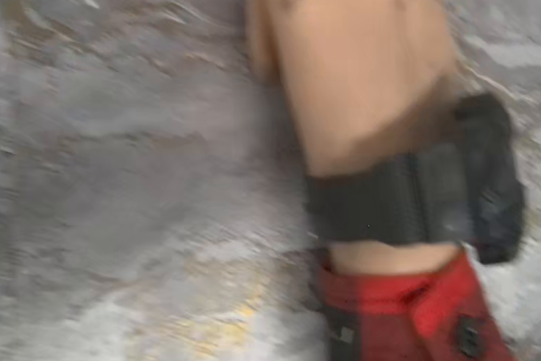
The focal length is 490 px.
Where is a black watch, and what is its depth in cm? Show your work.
Location: (425, 191)
Edge pixels: (309, 211), (517, 172)
Size in the image = √((517 − 309)² + (211 − 172)²) = 212 px
True size ≈ 6.7 cm
Distance = focal length × true size / size in the image = 490 × 6.7 / 212 = 15.5 cm
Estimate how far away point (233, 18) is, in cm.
20.7
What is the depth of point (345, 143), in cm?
16.6
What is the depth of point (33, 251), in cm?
18.7
